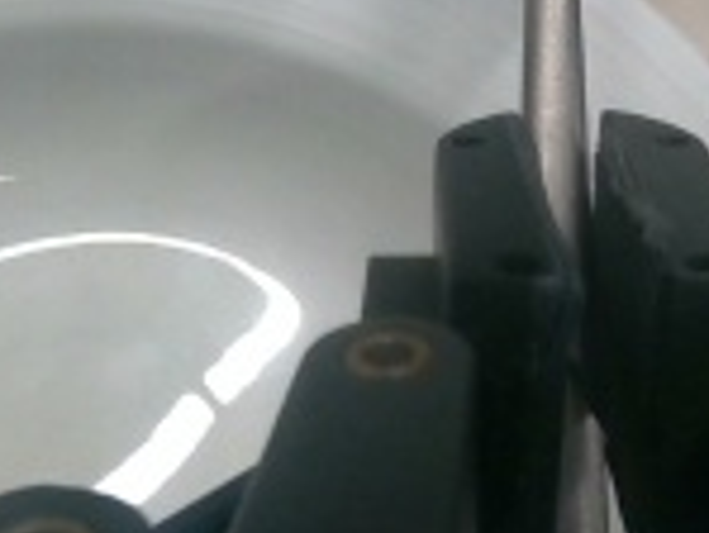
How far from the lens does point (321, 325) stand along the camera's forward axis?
0.156 meters

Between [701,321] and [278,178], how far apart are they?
0.086m

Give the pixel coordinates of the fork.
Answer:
(563, 21)

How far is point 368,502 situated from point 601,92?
0.305 ft

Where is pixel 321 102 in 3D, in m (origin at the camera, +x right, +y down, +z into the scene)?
(-0.004, -0.023, 0.150)

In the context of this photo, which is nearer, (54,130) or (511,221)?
(511,221)

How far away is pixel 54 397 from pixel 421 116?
6.5cm

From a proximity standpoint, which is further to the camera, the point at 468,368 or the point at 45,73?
the point at 45,73

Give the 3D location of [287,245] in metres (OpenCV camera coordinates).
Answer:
(-0.009, -0.003, 0.156)

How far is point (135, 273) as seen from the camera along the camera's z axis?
0.512 ft

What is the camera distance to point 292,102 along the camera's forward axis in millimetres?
151

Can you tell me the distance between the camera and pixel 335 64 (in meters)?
0.148

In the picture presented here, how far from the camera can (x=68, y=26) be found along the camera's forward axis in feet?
0.483

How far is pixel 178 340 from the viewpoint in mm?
155

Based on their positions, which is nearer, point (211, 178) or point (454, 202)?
point (454, 202)

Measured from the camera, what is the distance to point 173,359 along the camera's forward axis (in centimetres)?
15.4

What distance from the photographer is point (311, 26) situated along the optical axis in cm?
14.8
